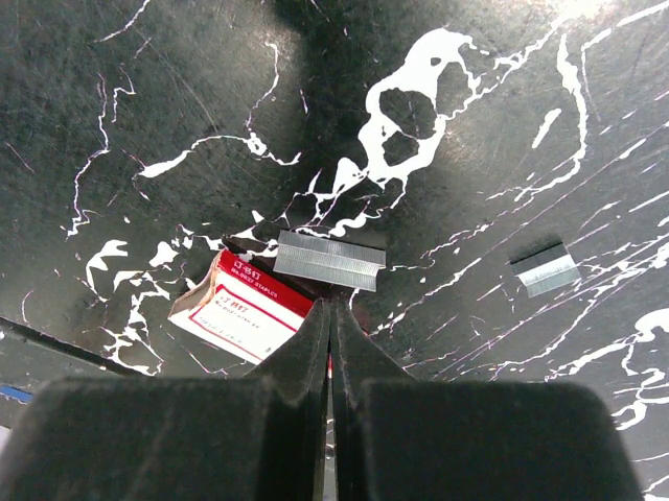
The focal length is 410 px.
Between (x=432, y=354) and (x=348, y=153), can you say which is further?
(x=432, y=354)

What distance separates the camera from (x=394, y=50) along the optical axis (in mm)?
97

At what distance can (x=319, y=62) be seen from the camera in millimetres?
100

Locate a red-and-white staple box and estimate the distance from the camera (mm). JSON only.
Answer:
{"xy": [240, 311], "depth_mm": 148}

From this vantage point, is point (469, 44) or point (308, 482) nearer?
point (308, 482)

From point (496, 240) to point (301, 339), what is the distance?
72mm

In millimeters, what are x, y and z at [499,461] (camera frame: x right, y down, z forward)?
(12, 15, 29)

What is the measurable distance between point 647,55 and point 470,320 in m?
0.099

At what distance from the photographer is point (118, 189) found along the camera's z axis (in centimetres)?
13.1

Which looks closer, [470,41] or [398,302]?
[470,41]

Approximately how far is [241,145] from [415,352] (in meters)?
0.111

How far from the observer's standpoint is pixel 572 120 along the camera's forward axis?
0.341 feet

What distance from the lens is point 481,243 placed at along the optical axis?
0.133 m

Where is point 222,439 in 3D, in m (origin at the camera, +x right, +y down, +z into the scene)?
(-0.008, 0.014, 0.030)

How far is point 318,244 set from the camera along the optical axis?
138 millimetres

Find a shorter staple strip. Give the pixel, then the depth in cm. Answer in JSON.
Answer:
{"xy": [546, 272], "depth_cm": 13.6}

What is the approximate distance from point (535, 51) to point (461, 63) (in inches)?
0.66

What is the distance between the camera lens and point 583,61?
0.310 feet

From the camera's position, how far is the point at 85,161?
125 mm
